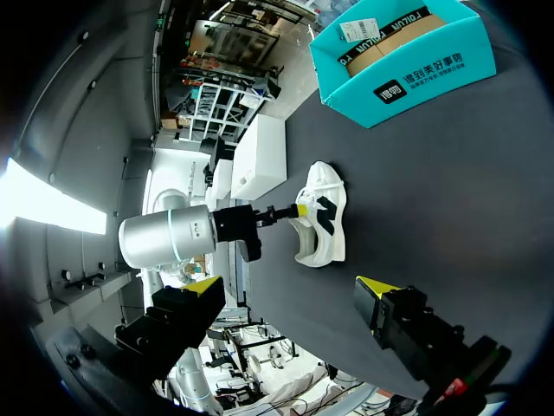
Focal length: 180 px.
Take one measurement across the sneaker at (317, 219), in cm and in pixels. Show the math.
Actual size ≈ 28.1 cm
Edges: (316, 267), (319, 161)
Apparent size = √((319 - 316)² + (267 - 161)²) = 106 px
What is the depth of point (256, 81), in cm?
270.2
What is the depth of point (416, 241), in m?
0.288
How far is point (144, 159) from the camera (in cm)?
363.7
